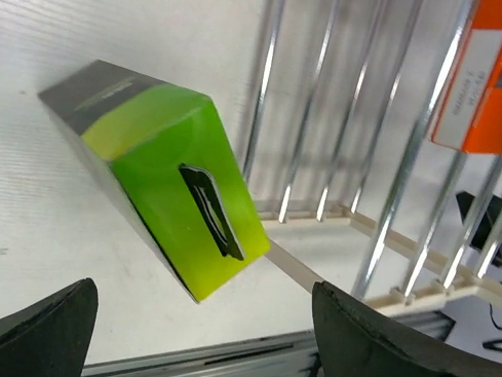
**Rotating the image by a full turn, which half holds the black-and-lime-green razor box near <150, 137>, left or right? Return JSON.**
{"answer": "left"}

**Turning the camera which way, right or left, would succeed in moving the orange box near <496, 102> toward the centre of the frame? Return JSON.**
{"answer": "right"}

